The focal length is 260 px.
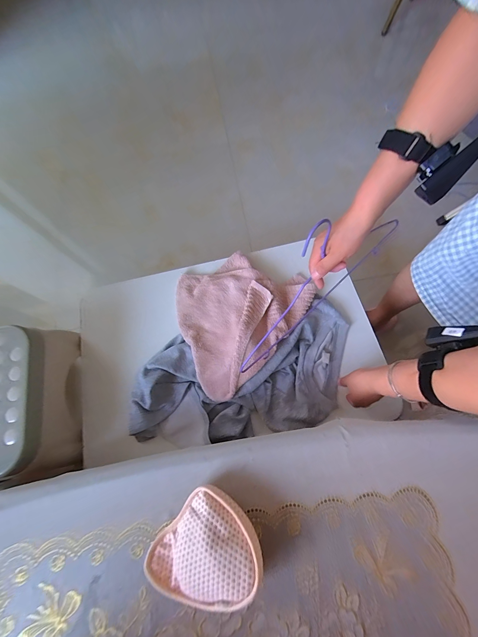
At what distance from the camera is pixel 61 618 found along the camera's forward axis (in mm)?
321

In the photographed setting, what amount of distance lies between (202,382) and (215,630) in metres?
0.347

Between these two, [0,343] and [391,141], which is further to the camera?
[0,343]

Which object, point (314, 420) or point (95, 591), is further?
point (314, 420)

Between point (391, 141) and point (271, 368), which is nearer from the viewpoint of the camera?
point (391, 141)

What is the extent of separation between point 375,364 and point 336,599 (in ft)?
1.340

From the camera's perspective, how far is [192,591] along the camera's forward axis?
11.83 inches

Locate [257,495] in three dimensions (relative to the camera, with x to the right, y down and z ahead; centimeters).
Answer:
(2.4, 23.9, 35.5)

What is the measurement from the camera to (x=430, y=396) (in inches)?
13.00

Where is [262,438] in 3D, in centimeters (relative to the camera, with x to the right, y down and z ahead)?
(3.5, 17.8, 39.0)

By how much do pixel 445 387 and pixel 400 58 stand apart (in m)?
2.203

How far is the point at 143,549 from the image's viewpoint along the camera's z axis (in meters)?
0.341

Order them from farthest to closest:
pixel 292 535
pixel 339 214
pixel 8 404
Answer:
pixel 339 214, pixel 8 404, pixel 292 535

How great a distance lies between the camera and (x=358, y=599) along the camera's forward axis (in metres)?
0.318

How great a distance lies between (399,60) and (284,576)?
2.432 metres

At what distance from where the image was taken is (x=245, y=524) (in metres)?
0.316

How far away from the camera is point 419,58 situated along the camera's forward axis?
1565mm

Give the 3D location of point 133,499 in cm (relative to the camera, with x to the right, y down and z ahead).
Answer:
(-14.6, 25.0, 36.1)

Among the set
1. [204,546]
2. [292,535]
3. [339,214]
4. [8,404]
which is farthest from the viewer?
[339,214]

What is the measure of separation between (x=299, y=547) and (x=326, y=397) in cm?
29.0

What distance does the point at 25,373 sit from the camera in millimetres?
498

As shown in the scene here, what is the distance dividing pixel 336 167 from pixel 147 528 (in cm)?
175.6

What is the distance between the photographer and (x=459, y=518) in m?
0.337
